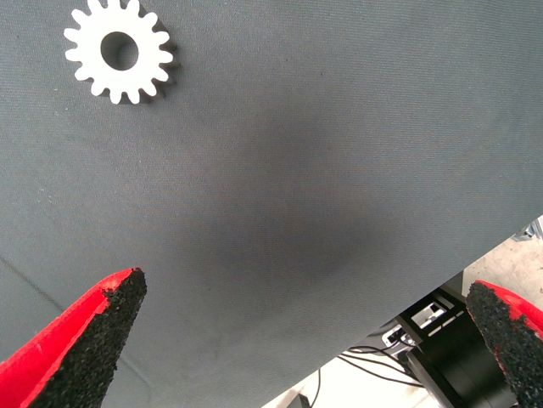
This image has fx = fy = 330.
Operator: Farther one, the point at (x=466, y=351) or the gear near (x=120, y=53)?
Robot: Depth comparison of the point at (x=466, y=351) and the gear near (x=120, y=53): the farther is the point at (x=466, y=351).
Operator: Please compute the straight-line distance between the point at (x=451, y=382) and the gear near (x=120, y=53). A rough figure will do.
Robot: Measured in 3D, the distance from the point at (x=451, y=382) to the gear near (x=120, y=53) is 521mm.
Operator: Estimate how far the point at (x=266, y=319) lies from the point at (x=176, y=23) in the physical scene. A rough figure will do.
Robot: Straight-line distance, the point at (x=176, y=23) to the point at (x=266, y=319): 172mm.
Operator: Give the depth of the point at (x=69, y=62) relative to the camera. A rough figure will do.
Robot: The estimated depth of the point at (x=69, y=62) from the camera is 152mm.
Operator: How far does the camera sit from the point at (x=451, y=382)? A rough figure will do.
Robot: The range from the camera to the point at (x=451, y=382) is 439mm.
